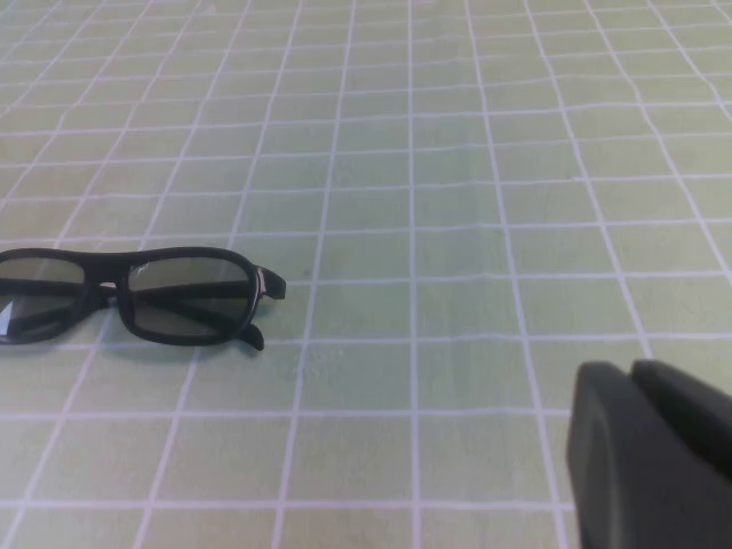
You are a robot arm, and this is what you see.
Query: distance from camera to the spot at <122, 227>, in cm?
Result: Approx. 41.6 cm
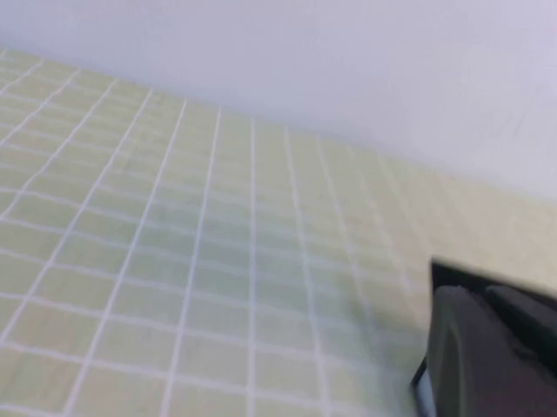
Query: distance from camera to the spot at <418, 105>, in cm?
Result: Approx. 75.3 cm
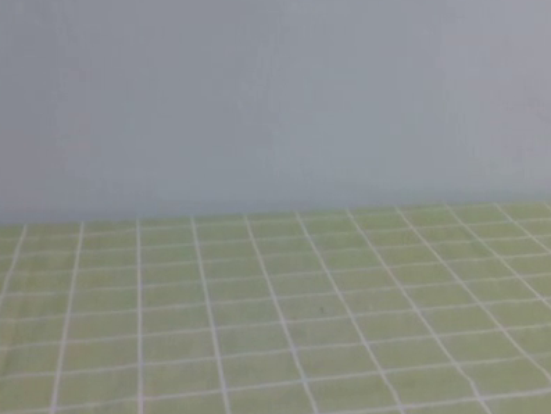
Query: distance from camera to the spot at <107, 213>, in cm?
Result: Approx. 77.0 cm
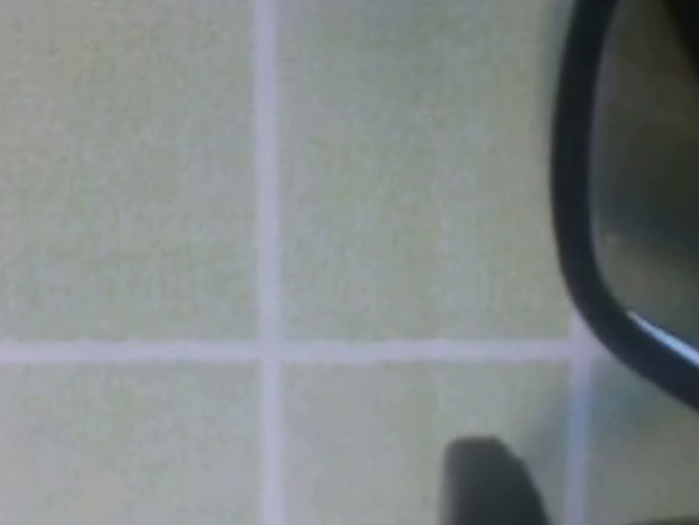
Query: distance from camera to the spot at <491, 508>, in cm?
Result: Approx. 10.3 cm
